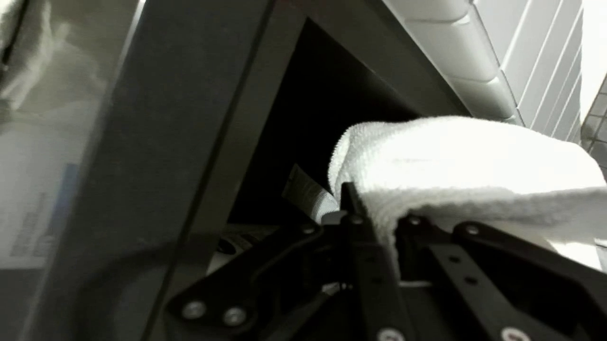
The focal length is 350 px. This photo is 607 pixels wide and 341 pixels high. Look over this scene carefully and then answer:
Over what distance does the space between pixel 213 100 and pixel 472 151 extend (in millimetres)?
105

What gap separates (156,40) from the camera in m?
0.099

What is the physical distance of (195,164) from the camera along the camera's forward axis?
121 mm

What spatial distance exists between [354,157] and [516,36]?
0.127 metres

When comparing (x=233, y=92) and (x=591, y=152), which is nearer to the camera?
(x=233, y=92)

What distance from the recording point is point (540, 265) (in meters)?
0.101

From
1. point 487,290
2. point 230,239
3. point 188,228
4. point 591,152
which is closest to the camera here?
point 487,290

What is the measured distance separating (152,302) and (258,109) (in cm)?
8.2

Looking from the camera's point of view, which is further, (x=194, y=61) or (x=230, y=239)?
(x=230, y=239)

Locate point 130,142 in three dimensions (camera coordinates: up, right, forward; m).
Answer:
(0.008, -0.051, 0.103)

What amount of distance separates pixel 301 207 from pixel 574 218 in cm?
27.9

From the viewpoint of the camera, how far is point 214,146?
124mm

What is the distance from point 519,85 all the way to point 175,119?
0.234 metres

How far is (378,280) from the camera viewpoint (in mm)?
88

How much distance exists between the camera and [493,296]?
0.264ft

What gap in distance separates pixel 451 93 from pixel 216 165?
0.612ft

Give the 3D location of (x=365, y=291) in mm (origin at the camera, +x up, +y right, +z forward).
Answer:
(-29, 15, 83)

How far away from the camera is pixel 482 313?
75 millimetres

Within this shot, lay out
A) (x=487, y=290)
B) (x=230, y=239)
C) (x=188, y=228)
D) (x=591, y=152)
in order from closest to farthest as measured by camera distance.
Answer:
(x=487, y=290), (x=188, y=228), (x=230, y=239), (x=591, y=152)

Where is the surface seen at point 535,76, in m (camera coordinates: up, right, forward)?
(0.070, 0.172, 0.259)

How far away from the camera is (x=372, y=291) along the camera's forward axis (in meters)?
0.083

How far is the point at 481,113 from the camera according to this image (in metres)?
0.275

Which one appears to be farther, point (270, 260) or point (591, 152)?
point (591, 152)
